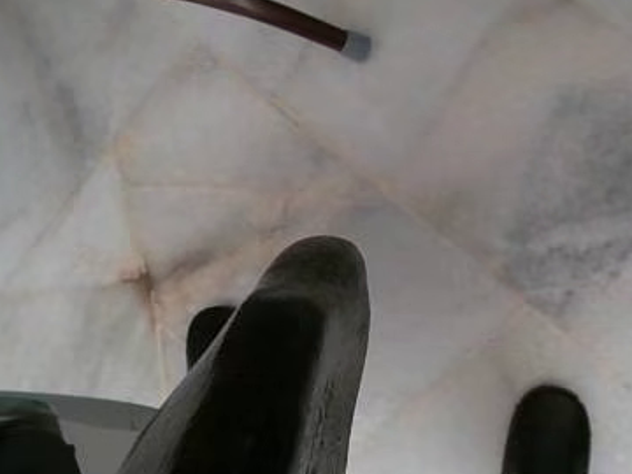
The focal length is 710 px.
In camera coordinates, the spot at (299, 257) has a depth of 9 centimeters.
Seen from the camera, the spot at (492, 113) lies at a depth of 65 centimeters.
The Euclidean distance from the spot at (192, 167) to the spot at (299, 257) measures 65 centimeters.
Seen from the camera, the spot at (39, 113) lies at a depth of 80 centimeters.
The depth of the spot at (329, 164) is 69 centimeters.
